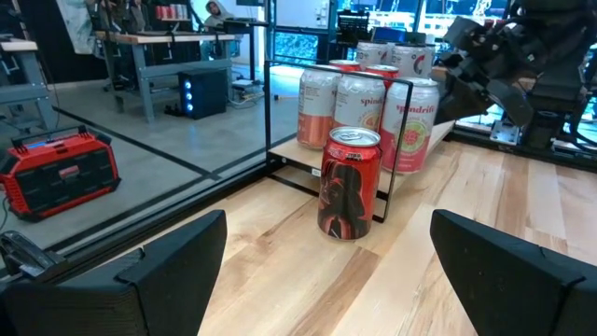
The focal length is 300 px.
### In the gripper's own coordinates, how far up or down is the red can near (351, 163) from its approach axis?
4.3 cm down

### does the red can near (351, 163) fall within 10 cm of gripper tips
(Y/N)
N

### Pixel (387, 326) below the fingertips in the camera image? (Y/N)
Y

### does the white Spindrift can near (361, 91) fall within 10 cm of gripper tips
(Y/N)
N

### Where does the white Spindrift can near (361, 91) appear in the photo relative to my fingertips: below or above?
above

